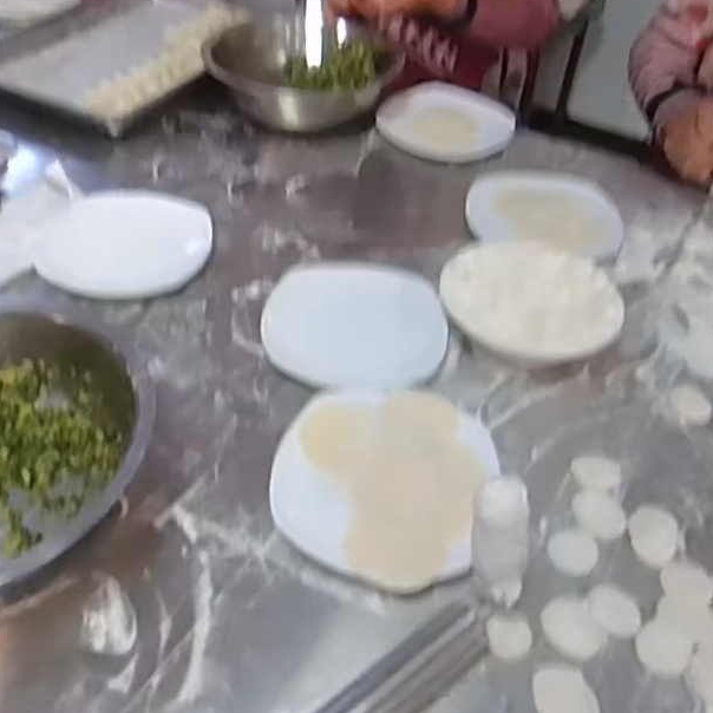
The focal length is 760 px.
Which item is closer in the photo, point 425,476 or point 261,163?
point 425,476

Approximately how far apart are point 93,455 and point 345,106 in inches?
26.51

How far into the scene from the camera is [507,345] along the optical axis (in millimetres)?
723

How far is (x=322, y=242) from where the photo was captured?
2.962 ft

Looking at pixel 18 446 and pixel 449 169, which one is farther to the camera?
pixel 449 169

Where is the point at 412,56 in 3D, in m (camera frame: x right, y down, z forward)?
(0.101, -0.542, 1.355)

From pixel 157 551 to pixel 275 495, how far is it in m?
0.101

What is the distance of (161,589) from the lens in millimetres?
563

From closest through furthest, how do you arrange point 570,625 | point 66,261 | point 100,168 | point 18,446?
1. point 570,625
2. point 18,446
3. point 66,261
4. point 100,168

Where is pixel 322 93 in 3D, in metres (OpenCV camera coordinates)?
(-0.049, -0.383, 1.092)

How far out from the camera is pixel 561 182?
101.3 cm

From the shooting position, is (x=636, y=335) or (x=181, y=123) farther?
(x=181, y=123)

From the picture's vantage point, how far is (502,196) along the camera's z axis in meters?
0.979

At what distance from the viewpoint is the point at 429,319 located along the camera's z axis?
0.760 metres

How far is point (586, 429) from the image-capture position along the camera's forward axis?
0.720 meters

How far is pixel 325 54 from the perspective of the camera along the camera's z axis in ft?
3.975

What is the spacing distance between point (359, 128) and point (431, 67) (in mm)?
347

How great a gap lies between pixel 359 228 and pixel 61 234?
352mm

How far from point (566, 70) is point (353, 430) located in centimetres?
217.7

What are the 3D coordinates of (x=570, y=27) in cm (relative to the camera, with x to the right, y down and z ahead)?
(67.5, -103.7, 238.9)

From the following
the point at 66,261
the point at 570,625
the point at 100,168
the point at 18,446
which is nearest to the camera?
the point at 570,625

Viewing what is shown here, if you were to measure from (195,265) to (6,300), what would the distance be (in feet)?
0.656

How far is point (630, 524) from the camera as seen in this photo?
625 mm
